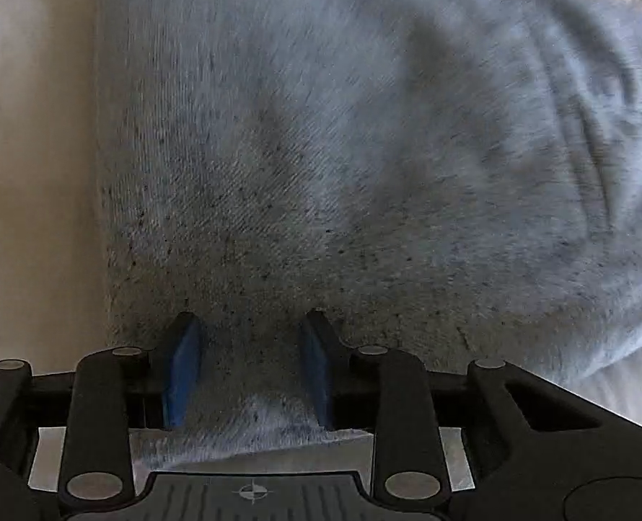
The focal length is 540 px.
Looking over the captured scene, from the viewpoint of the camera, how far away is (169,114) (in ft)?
0.533

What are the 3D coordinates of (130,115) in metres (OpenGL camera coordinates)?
(-0.061, 0.046, -0.159)

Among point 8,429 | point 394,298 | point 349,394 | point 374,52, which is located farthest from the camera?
point 374,52

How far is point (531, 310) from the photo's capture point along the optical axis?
174mm

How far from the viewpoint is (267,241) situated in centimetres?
16.2

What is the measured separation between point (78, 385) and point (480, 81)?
7.26 inches

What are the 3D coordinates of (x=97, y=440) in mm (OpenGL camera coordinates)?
(-32, -27, -70)

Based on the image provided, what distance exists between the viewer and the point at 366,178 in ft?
0.587

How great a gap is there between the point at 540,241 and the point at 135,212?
0.466 ft

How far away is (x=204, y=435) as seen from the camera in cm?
13.7

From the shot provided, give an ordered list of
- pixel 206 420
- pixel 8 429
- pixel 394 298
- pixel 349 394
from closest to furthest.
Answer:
pixel 8 429 → pixel 349 394 → pixel 206 420 → pixel 394 298

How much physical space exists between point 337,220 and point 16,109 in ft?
0.408

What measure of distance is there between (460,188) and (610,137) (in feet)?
0.293

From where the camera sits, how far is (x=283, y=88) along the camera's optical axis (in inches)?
6.95

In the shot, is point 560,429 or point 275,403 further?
point 275,403

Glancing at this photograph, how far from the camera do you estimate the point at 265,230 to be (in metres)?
0.162

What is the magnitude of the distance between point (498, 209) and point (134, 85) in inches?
5.30

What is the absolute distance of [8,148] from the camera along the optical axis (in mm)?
162

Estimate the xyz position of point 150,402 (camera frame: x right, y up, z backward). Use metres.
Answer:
(-0.031, -0.027, -0.094)

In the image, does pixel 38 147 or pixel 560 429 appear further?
pixel 38 147

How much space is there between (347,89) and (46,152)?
0.110 meters

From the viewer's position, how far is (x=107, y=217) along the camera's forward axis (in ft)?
0.498

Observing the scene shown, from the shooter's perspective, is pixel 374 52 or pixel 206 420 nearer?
pixel 206 420
